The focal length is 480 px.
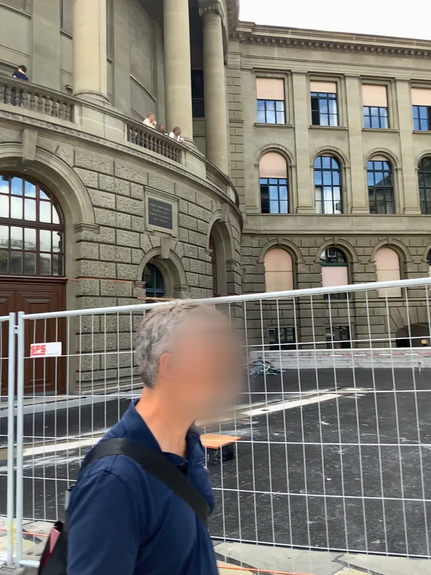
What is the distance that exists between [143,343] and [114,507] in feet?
1.13

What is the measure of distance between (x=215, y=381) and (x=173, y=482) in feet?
0.84

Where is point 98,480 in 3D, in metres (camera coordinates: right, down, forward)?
(-0.23, 0.38, 0.92)

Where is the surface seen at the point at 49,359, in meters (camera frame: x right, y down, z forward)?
(-1.23, 0.54, 3.53)

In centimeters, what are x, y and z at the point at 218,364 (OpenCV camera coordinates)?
(0, 18, 113)

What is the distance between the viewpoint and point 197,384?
1.09 m

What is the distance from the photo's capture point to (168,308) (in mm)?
1119

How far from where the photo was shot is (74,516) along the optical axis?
91 cm

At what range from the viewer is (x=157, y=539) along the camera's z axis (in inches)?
39.1

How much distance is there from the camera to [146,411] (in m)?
1.09

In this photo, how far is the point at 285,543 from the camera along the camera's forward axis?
375 cm

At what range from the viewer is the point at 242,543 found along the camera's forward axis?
386 cm

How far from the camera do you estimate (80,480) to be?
0.94m

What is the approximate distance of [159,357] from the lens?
1.08 m
